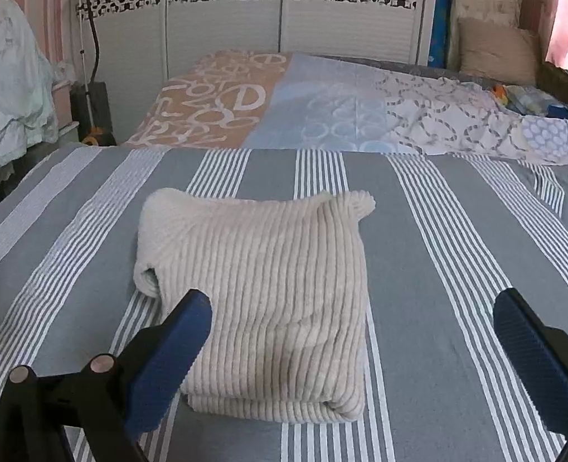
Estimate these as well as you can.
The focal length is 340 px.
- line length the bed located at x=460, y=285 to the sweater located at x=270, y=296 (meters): 0.22
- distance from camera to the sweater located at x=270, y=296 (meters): 0.28
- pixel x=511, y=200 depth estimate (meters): 0.49
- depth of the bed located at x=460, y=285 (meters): 0.36
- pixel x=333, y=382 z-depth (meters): 0.23
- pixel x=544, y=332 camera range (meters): 0.07
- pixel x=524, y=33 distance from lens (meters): 1.77
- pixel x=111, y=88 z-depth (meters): 2.54
